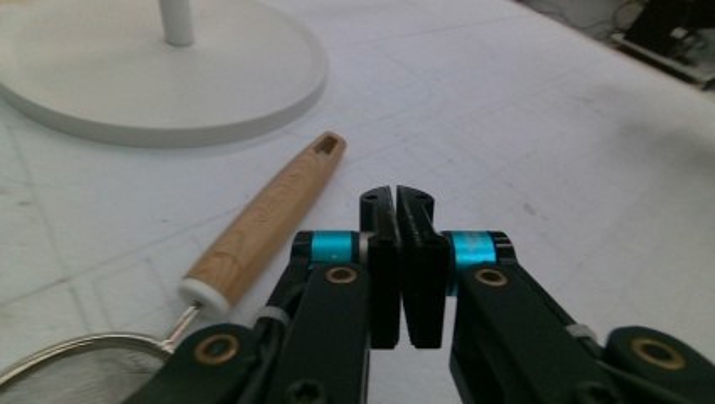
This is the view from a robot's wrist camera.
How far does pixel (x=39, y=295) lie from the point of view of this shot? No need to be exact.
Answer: 130mm
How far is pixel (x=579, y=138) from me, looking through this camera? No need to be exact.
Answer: 295mm
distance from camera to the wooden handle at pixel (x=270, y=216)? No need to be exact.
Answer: 156mm
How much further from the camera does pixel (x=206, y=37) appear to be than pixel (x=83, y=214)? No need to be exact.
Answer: 106mm
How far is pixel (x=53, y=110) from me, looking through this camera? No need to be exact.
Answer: 182mm
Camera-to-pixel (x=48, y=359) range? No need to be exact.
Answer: 115mm
